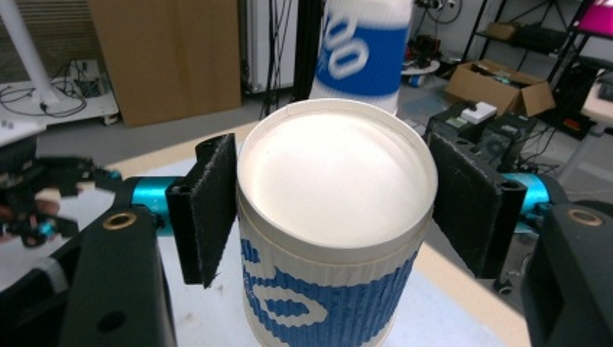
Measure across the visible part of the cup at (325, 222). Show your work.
Actual size ≈ 5.4 cm
Edges: (239, 222), (428, 222)
Size in the image = 428 − 239 = 189 px
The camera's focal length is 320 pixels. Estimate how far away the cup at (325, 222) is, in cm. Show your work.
Depth = focal length × actual size / size in the image = 320 × 5.4 / 189 = 9.1 cm
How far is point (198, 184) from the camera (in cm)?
7.7
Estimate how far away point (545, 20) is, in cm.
245.2
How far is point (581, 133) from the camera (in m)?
2.170
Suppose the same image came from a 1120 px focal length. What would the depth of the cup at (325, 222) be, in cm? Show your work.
Depth = focal length × actual size / size in the image = 1120 × 5.4 / 189 = 32.0 cm
